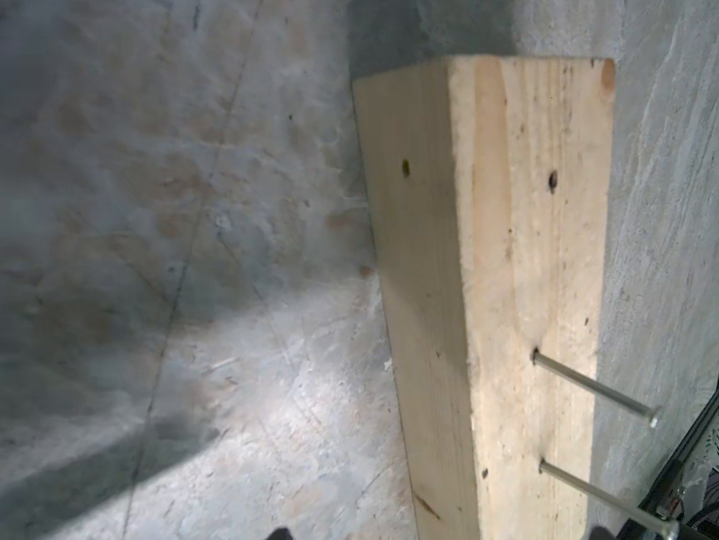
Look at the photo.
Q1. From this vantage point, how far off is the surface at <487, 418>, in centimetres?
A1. about 11.9 cm

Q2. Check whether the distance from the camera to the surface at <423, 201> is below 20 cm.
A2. yep

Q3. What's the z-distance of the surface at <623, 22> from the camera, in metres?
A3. about 0.196 m

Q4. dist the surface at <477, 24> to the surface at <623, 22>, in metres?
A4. about 0.112 m

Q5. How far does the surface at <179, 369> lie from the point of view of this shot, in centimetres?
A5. about 11.0 cm

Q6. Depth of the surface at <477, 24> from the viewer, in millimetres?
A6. about 145 mm

